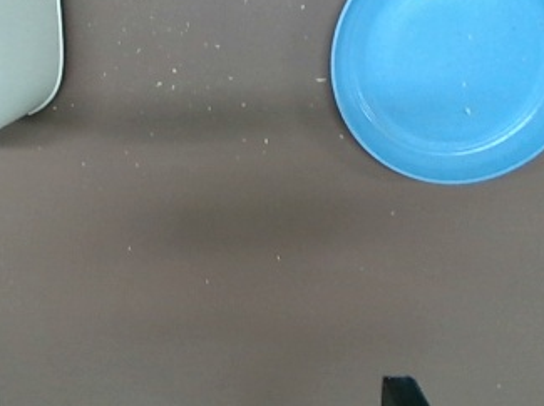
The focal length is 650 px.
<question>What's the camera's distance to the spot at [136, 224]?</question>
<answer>Approx. 0.571 meters</answer>
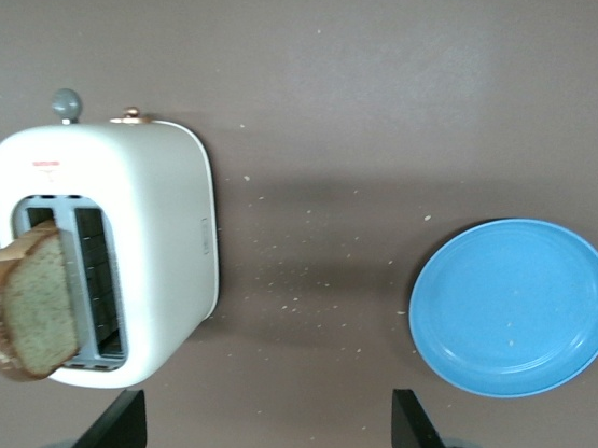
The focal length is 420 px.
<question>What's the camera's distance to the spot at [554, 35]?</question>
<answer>Approx. 0.384 meters</answer>
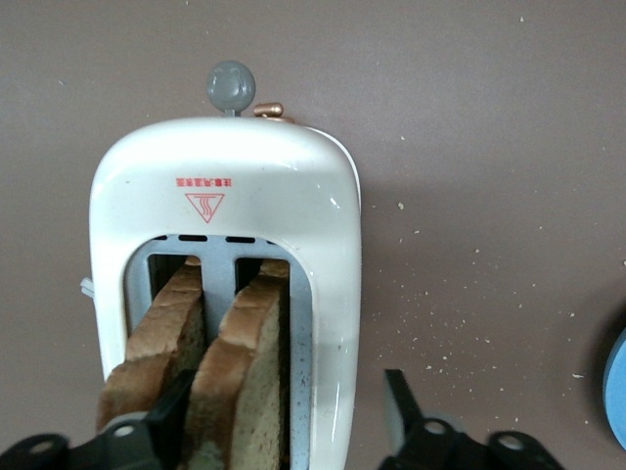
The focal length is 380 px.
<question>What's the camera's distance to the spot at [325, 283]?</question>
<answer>Approx. 0.169 meters</answer>
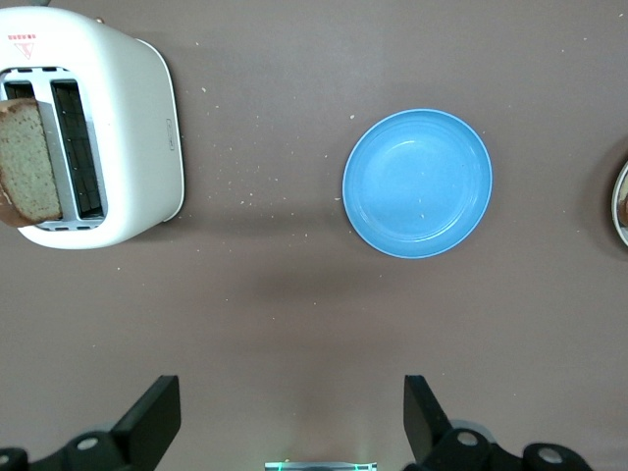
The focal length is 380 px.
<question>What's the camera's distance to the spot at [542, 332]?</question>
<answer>Approx. 0.586 meters</answer>
